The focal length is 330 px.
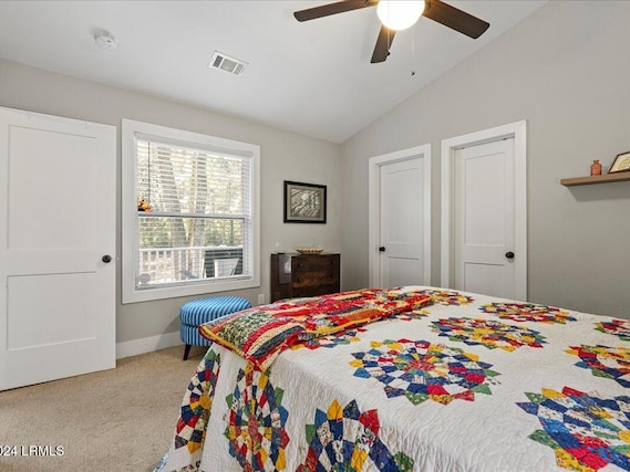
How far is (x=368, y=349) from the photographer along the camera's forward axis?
1116 millimetres

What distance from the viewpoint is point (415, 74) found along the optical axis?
3358 millimetres

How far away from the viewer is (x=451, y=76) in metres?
3.32

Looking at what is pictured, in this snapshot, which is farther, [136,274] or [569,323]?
[136,274]

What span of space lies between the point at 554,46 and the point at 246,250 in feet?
11.3

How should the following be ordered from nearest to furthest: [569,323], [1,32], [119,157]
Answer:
[569,323]
[1,32]
[119,157]

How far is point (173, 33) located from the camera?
2543mm

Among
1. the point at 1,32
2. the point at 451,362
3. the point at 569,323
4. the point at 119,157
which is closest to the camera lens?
the point at 451,362

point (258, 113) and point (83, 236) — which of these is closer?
point (83, 236)

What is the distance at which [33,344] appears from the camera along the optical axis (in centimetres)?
259

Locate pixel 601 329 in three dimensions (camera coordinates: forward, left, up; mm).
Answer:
(1346, -1207, -396)

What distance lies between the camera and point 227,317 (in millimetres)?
1452

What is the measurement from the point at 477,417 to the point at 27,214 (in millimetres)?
3138

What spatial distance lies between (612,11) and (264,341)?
129 inches

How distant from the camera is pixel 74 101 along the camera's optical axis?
2856 millimetres

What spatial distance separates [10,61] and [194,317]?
2.41 meters

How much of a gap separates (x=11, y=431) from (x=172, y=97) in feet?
9.10

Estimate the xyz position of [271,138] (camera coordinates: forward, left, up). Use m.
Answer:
(3.99, 0.50, 1.16)

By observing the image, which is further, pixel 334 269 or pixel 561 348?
pixel 334 269

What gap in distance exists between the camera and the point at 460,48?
10.0ft

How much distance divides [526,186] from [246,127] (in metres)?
2.89

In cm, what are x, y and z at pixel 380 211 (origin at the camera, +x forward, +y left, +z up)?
(416, -83, 30)

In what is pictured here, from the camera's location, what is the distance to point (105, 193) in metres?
2.85
